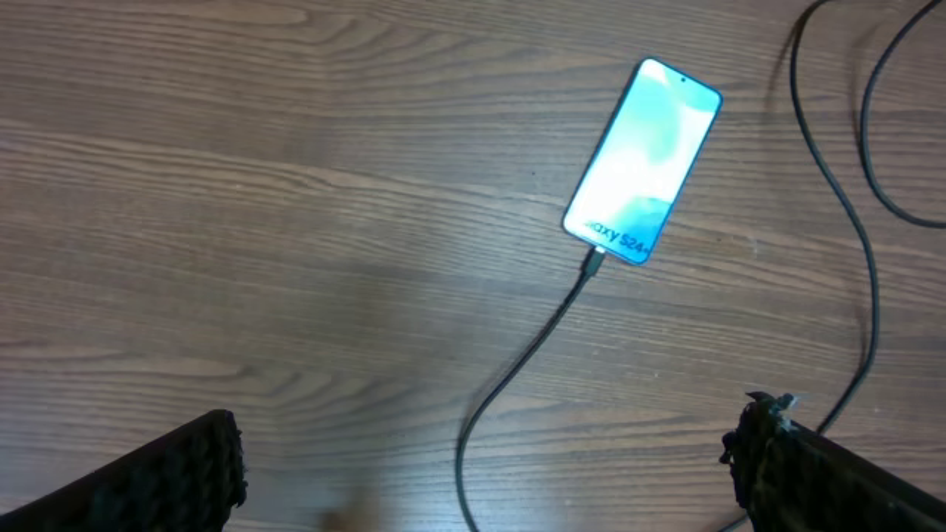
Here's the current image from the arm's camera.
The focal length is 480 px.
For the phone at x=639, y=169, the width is 75 mm.
